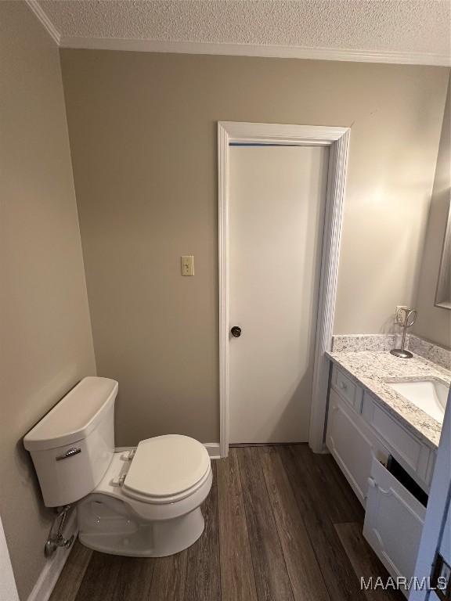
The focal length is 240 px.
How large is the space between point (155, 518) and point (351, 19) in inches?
92.8

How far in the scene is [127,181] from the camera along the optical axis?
1323mm

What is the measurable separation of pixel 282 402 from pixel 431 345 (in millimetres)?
987

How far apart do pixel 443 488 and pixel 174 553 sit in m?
1.29

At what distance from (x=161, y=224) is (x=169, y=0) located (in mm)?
903

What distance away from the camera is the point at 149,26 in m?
1.13

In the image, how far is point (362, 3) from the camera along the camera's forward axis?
3.34ft

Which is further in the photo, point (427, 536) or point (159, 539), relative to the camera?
point (159, 539)

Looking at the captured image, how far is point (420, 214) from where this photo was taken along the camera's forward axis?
1.47m

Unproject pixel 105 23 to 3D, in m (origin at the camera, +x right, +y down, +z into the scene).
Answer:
(-0.55, -1.26, 1.11)

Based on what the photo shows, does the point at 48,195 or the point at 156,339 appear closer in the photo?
the point at 48,195

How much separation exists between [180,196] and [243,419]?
1.53m

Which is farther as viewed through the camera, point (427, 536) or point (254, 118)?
point (254, 118)

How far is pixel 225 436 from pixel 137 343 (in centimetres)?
87

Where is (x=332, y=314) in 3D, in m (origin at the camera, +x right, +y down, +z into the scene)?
(0.68, 0.09, 1.56)

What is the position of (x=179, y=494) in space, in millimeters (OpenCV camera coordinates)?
(-198, 836, 1053)

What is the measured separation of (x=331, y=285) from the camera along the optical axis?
1.51 m

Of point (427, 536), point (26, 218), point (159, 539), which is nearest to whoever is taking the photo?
point (427, 536)

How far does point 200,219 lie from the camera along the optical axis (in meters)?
1.39

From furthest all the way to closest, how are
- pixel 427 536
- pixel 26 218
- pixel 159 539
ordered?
1. pixel 159 539
2. pixel 26 218
3. pixel 427 536

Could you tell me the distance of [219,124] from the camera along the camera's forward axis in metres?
1.28

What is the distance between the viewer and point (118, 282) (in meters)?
1.43

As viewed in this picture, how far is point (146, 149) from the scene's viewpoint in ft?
4.27
